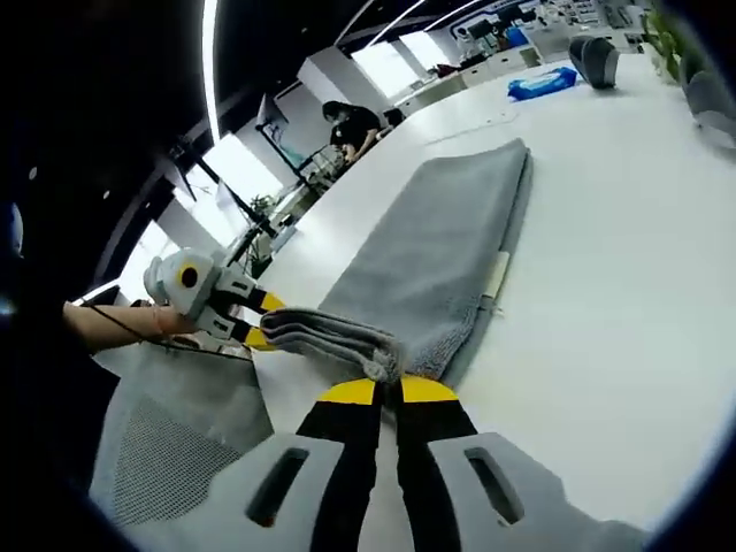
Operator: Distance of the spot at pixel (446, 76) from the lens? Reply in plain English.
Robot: In this image, the depth of the spot at pixel (446, 76) is roughly 255.8 centimetres.
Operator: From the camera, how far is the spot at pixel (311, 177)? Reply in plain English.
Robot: In camera coordinates, the spot at pixel (311, 177) has a depth of 222.8 centimetres.
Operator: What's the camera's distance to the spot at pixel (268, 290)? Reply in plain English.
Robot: Measured from the camera, the spot at pixel (268, 290) is 53.7 centimetres away.
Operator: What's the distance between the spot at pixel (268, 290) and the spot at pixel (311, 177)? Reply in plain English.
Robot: Taking depth into account, the spot at pixel (268, 290) and the spot at pixel (311, 177) are 198.5 centimetres apart.
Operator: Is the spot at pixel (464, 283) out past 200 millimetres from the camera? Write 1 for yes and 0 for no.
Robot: 0
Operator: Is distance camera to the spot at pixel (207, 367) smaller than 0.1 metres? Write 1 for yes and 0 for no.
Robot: 0
